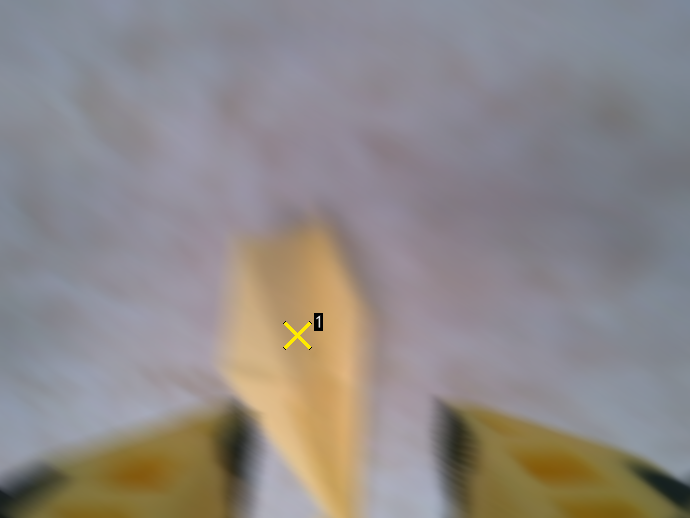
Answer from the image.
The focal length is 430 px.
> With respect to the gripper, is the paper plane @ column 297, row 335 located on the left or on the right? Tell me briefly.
Left, no doubt.
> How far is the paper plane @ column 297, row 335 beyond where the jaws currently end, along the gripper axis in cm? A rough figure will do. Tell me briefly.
17 cm in the pointing direction.
